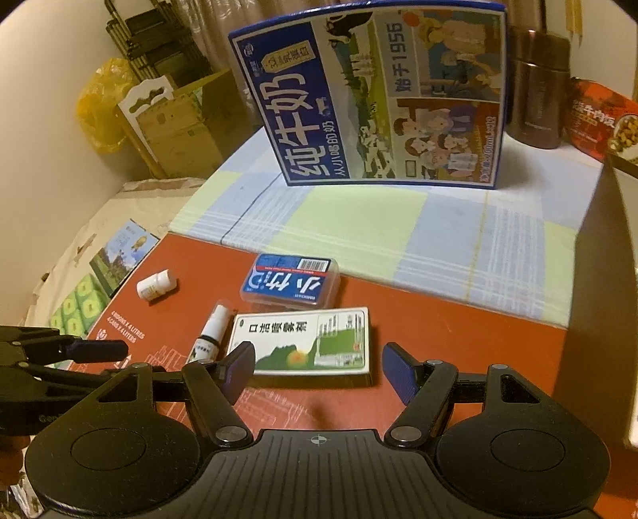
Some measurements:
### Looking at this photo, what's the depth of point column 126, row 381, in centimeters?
about 7.2cm

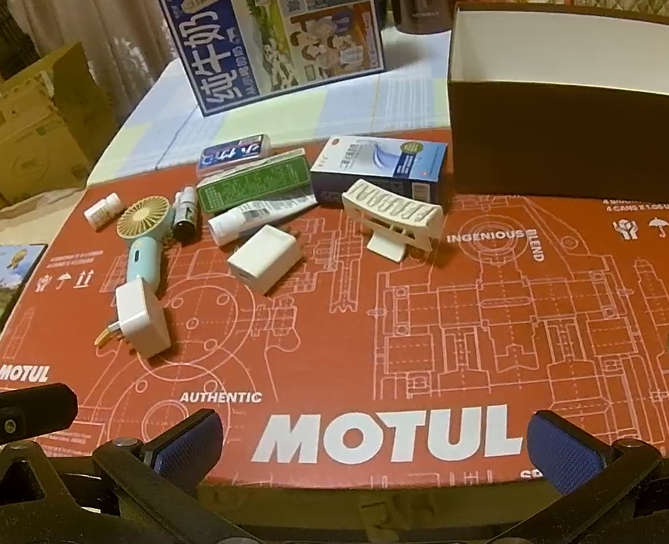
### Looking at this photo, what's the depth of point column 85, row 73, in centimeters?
about 121.6cm

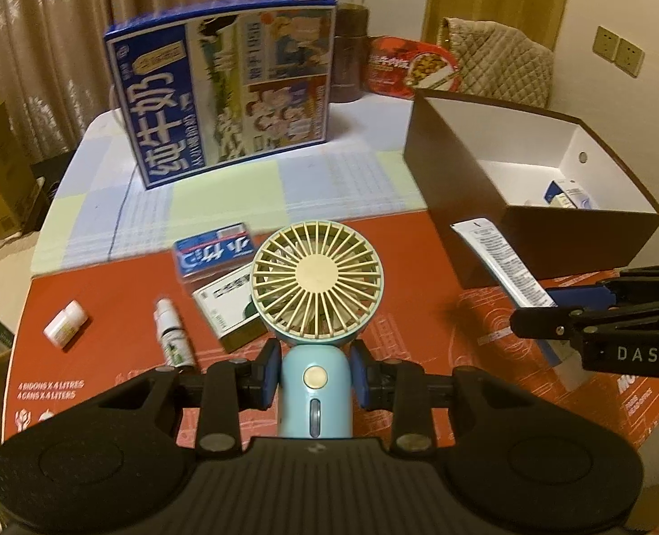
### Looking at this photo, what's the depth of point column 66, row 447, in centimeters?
about 4.5cm

